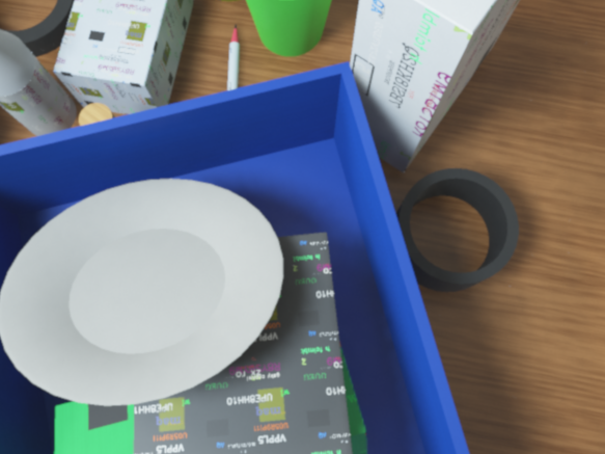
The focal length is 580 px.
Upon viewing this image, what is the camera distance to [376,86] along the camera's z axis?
0.41 meters

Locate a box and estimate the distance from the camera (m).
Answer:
(436, 18), 0.310 m

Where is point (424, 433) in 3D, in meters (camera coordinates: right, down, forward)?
(0.092, 0.155, 0.437)

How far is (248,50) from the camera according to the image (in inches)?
21.51

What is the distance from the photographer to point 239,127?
1.474 ft

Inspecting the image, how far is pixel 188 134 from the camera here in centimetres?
43.9

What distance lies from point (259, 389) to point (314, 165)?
217 millimetres

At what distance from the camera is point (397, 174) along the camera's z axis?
516 millimetres

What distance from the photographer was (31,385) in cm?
45.3

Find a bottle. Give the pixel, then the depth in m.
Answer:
(8, 72), 0.427 m

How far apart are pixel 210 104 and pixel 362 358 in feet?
0.77

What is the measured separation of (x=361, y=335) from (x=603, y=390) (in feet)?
0.65

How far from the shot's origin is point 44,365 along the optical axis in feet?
1.09

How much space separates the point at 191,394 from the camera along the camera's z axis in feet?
1.22

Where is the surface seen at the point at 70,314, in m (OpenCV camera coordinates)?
(-0.148, 0.055, 0.369)
